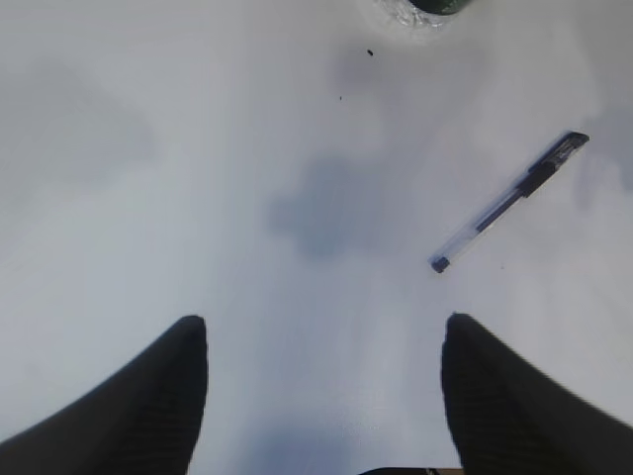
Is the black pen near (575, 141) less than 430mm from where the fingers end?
yes
